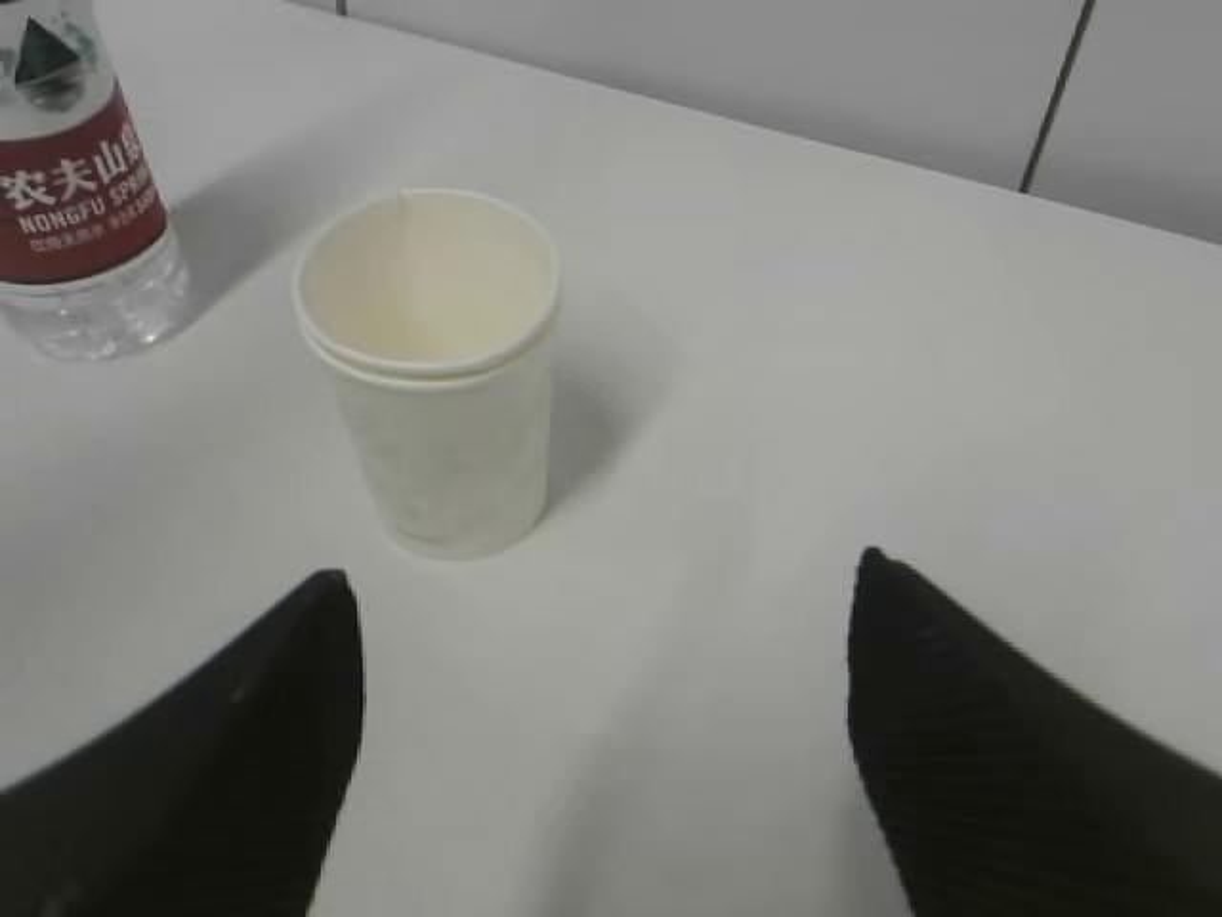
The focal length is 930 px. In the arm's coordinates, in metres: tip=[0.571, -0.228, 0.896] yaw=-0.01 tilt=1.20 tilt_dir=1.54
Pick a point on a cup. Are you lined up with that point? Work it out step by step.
Cup: at (434, 373)
Where the gripper would land, going straight down: below the image
Gap right in the image ≈ -0.035 m
Gap up in the image ≈ 0.090 m
Image right, in the arm's axes = (cos(yaw), sin(yaw)) = (cos(-0.01), sin(-0.01)) = (1.000, -0.010)
Image up, in the arm's axes = (-sin(yaw), cos(yaw)) = (0.010, 1.000)
Move = gap right × image right + gap up × image up = -0.035 × (1.000, -0.010) + 0.090 × (0.010, 1.000) = (-0.034, 0.090) m
Target = tip + move = (0.571, -0.228) + (-0.034, 0.090) = (0.537, -0.138) m
Distance to move = √((-0.034)² + 0.090²) = 0.096 m
Lined up (within 0.02 m)? 0.096 ≥ 0.02, so no
